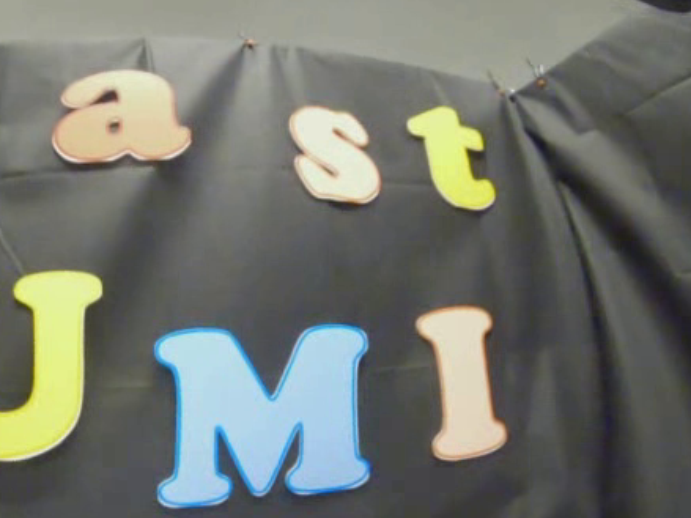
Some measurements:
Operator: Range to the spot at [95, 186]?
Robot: Somewhere near 0.797 m.
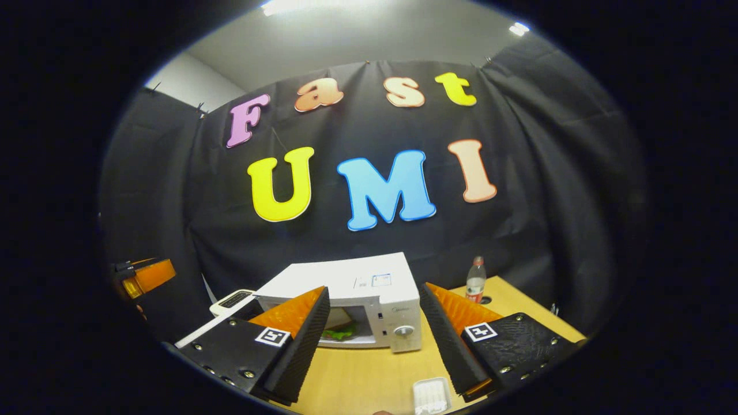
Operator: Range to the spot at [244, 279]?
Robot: Somewhere near 0.659 m.
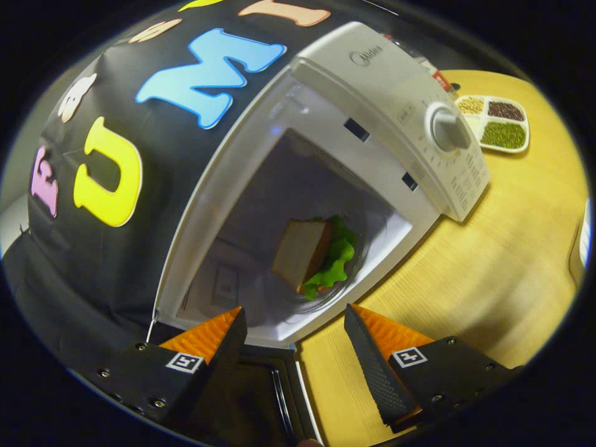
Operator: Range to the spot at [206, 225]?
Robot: Somewhere near 0.139 m.
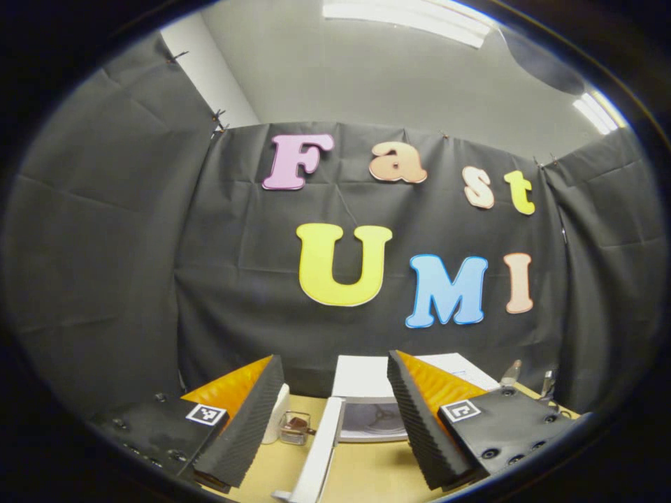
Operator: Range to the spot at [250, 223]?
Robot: Somewhere near 0.848 m.
